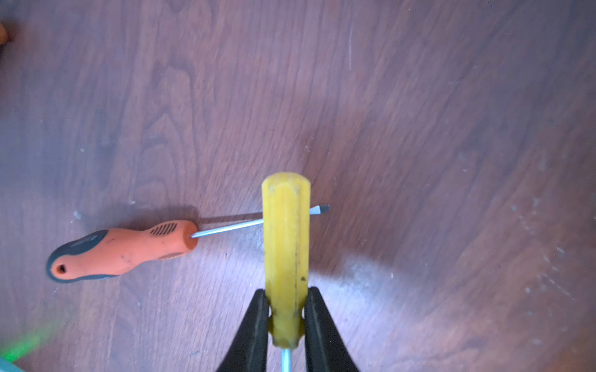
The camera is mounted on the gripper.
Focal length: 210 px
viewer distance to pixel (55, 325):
15.4 centimetres
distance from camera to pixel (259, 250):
11.3 centimetres
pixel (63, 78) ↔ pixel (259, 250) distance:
13.6 centimetres
